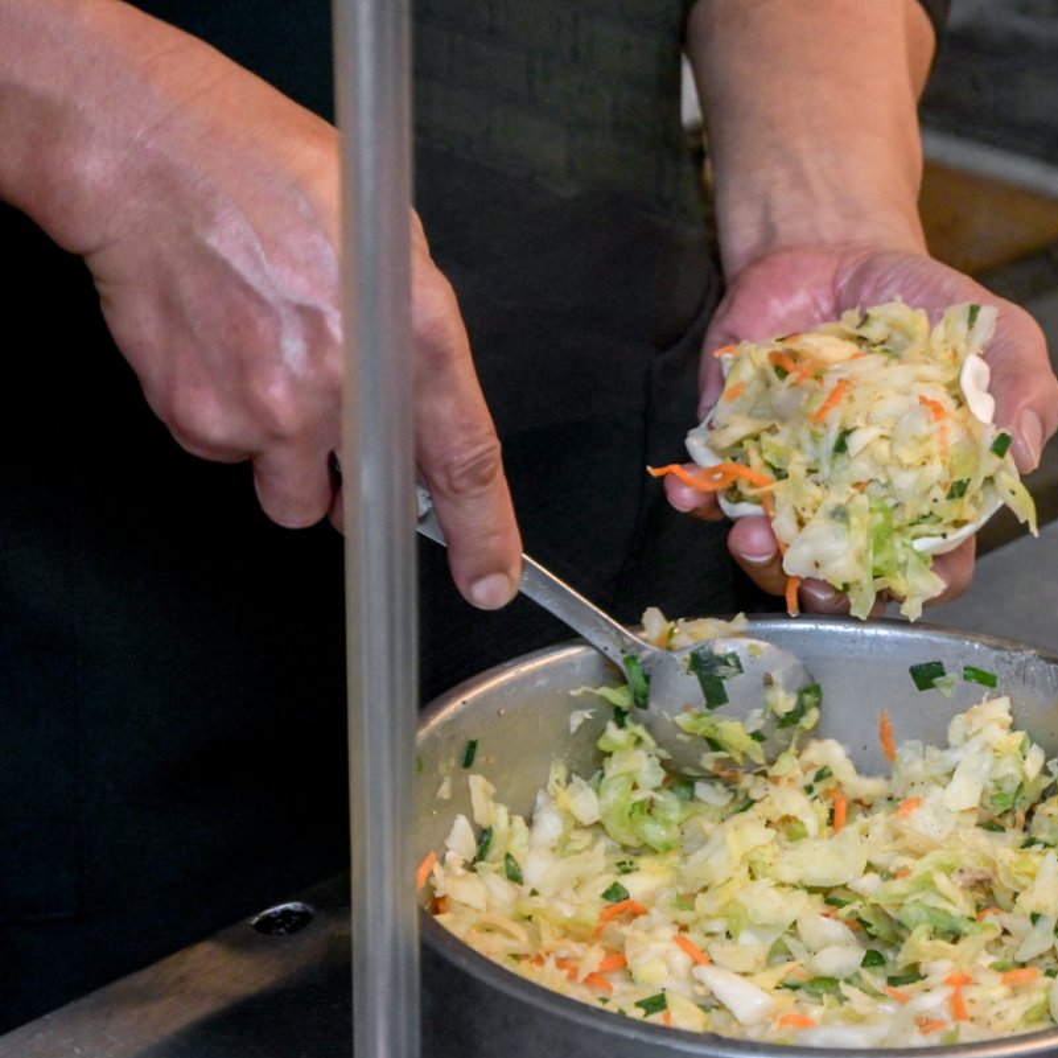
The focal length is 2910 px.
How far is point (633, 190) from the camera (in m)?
1.13
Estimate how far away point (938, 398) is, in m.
0.90
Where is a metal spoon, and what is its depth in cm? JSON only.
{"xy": [671, 672], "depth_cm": 85.5}
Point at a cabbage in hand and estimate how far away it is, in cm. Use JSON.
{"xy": [865, 448], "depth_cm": 89.2}
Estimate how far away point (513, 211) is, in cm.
109.5
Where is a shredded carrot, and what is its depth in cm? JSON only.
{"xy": [715, 474], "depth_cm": 91.6}
